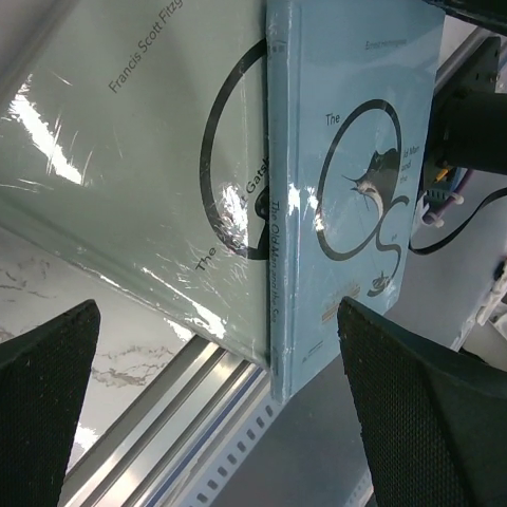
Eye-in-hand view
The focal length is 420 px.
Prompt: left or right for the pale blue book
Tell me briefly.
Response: It's right for the pale blue book.

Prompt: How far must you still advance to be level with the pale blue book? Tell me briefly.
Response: Roughly 4.4 inches.

